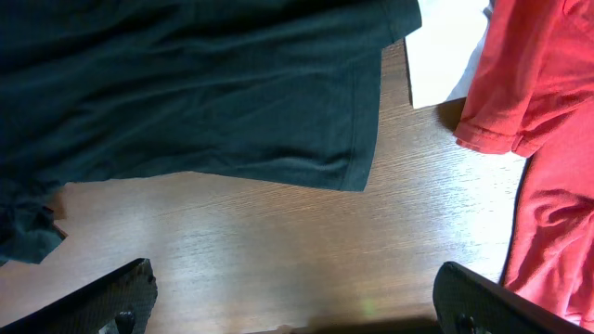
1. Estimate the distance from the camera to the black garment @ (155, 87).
0.296 m.
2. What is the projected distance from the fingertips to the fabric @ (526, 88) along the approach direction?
0.154 m.
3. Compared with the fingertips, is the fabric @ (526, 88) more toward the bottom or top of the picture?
Top.
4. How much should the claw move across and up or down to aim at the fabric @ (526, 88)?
Right by 0.171 m / up by 0.032 m.
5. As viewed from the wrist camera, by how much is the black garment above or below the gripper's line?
Up by 0.019 m.
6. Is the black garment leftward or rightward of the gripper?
Left.
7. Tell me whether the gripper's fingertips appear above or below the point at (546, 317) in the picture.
Above.
